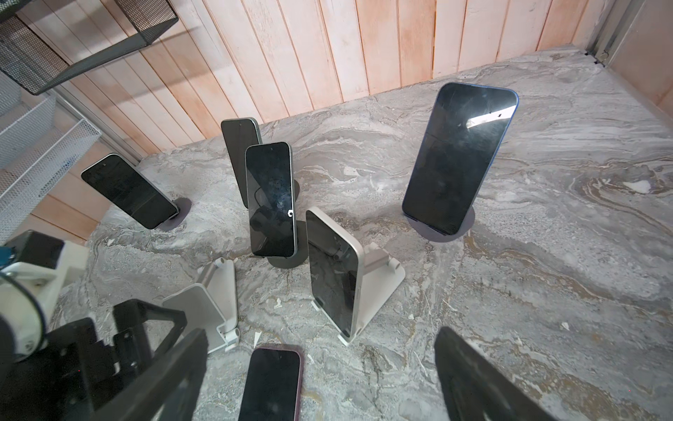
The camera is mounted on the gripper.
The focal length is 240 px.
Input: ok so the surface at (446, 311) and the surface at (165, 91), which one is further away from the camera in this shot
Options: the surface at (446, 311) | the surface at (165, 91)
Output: the surface at (165, 91)
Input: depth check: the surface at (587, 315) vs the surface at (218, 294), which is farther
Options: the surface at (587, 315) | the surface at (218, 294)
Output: the surface at (218, 294)
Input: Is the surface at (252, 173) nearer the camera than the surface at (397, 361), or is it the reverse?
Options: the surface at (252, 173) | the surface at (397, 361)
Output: the surface at (397, 361)
